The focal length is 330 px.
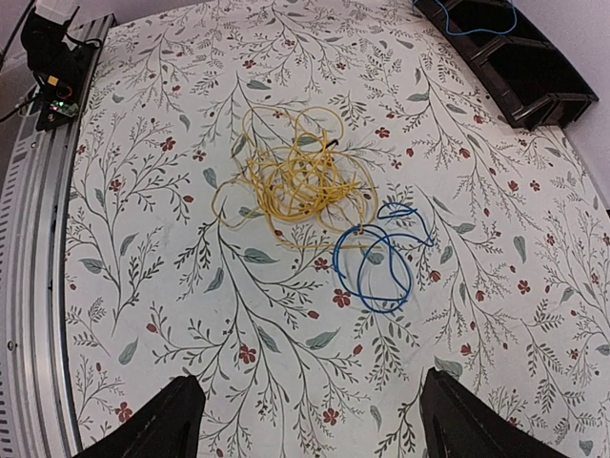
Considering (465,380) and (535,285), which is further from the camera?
(535,285)

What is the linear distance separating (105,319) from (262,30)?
45.4cm

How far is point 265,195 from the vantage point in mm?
321

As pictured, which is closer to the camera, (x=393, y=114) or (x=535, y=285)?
(x=535, y=285)

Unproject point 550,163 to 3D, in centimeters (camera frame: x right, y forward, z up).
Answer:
(34.3, 36.2, 8.9)

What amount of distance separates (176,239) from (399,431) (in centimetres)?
27.1

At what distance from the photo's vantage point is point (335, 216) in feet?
1.033

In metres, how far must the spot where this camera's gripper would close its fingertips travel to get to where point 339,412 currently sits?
0.182

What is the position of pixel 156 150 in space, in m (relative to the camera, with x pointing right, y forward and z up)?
(-0.172, 0.341, 0.088)

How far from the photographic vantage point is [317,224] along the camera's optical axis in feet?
1.019

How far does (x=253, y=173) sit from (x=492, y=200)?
0.882ft

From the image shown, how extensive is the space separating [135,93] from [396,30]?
420 millimetres

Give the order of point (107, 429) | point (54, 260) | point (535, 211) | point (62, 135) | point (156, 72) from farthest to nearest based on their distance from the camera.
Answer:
1. point (156, 72)
2. point (62, 135)
3. point (535, 211)
4. point (54, 260)
5. point (107, 429)

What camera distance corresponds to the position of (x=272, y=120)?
1.189ft

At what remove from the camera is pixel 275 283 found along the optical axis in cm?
28.6

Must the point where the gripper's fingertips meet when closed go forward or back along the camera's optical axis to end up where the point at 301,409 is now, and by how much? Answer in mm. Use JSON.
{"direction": "forward", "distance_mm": 148}

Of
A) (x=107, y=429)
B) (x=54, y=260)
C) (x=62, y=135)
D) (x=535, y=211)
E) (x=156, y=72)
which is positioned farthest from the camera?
(x=156, y=72)

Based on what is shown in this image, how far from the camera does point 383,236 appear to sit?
30.8cm

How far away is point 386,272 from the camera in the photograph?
0.294 m

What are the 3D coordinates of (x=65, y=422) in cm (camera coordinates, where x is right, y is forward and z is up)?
(-23.4, 21.5, -19.0)

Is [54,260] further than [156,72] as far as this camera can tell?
No

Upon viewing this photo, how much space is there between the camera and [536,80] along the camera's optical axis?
428 millimetres

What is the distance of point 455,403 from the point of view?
7.4 centimetres

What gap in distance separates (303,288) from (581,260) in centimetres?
34.8

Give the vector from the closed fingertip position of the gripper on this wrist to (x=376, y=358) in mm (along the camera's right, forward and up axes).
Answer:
(59, 168, -61)

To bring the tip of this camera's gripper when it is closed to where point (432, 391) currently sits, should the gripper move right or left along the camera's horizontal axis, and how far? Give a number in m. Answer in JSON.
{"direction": "right", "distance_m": 0.040}

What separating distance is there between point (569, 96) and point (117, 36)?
28.68 inches
